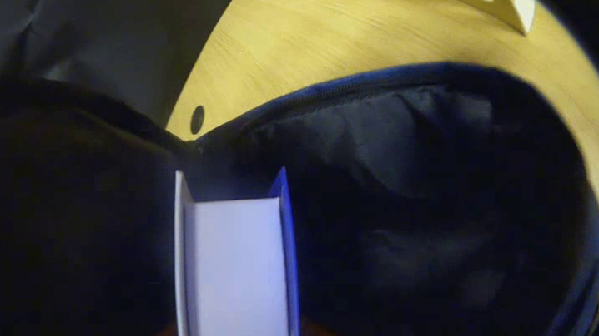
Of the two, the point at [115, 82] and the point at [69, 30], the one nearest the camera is the point at [69, 30].
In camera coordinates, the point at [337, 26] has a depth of 9.2 inches.
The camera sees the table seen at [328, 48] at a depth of 9.5 inches.
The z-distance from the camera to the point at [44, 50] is 9.2 inches.
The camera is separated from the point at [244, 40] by 13.9 inches.
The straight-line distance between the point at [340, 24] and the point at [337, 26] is 0.2 inches.
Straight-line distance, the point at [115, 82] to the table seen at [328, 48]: 15.5 inches.
